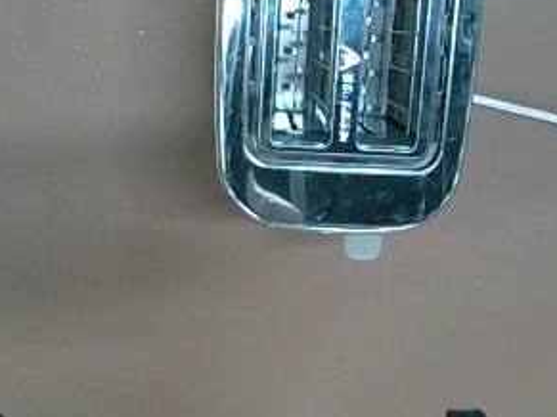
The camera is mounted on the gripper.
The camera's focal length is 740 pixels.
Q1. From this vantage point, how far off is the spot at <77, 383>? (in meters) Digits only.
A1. 0.672

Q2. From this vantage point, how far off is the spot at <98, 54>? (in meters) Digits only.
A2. 0.600

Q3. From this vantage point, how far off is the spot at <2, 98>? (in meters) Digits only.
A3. 0.607

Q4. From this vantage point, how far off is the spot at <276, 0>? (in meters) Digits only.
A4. 0.432

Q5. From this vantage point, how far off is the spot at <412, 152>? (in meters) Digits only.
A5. 0.449

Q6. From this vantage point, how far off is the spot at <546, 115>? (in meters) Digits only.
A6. 0.623

